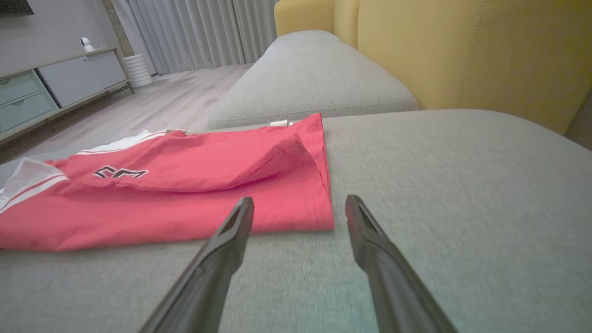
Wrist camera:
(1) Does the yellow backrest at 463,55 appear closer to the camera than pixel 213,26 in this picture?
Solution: Yes.
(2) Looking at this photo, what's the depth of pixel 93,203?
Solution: Approximately 8.9 inches.
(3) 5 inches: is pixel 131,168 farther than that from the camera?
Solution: Yes.
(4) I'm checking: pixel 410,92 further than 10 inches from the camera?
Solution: Yes.
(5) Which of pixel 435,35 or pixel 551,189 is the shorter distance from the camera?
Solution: Pixel 551,189.
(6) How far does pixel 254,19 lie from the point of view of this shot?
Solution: Approximately 117.2 inches.
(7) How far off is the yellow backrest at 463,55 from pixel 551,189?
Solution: Approximately 14.4 inches.
